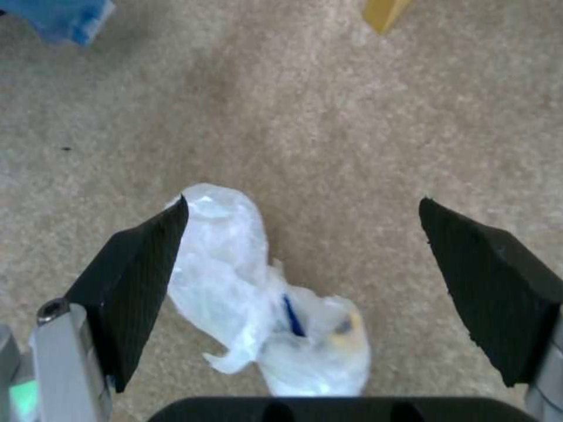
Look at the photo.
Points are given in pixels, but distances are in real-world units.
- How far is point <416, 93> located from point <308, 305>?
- ~19.2 centimeters
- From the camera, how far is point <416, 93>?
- ~27.5 centimeters
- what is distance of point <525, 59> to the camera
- ~29.7 centimeters
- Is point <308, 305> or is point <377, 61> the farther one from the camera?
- point <377, 61>
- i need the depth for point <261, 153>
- ~24.6 centimeters
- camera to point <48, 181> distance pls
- ~23.0 centimeters
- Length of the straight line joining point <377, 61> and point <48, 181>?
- ~30.4 centimeters
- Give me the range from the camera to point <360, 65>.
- ~27.9 centimeters
